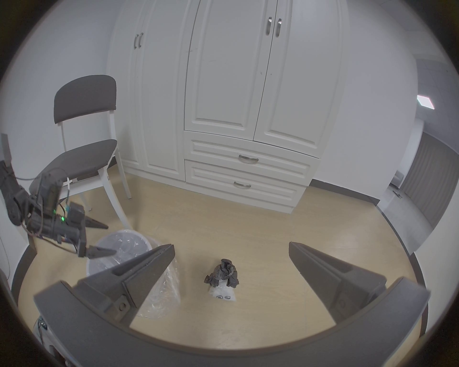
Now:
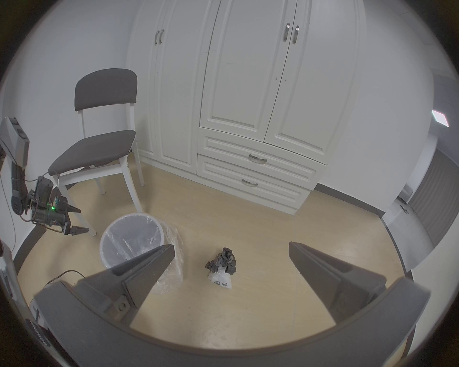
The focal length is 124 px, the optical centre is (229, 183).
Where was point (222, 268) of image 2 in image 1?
[223, 281]
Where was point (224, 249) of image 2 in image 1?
[223, 261]
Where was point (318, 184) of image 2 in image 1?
[312, 180]
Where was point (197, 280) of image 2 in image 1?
[198, 296]
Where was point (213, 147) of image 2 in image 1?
[200, 150]
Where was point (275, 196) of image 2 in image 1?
[270, 196]
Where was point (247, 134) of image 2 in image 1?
[235, 133]
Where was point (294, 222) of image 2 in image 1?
[292, 221]
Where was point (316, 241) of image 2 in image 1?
[317, 237]
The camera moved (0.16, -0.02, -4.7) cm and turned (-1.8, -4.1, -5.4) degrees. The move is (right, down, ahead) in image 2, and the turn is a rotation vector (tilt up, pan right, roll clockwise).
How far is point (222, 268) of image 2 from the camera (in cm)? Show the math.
Same point in image 1: (223, 281)
Lens distortion: too large to triangulate
Depth by eye ≈ 43.8 cm
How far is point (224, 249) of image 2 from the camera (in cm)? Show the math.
Same point in image 1: (223, 261)
Lens distortion: too large to triangulate
Depth by eye ≈ 43.5 cm
